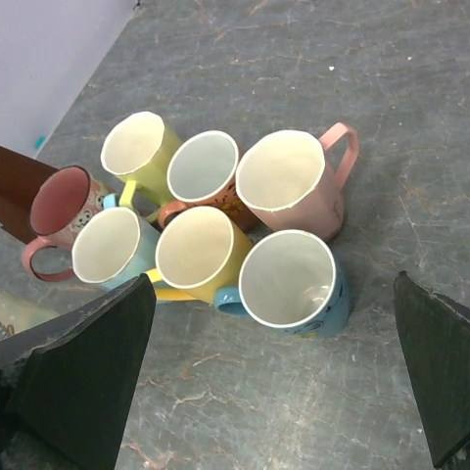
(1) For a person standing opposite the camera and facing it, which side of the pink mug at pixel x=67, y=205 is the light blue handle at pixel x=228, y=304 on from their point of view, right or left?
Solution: Left.
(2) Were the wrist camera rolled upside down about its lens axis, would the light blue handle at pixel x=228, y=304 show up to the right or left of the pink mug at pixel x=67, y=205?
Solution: Left.
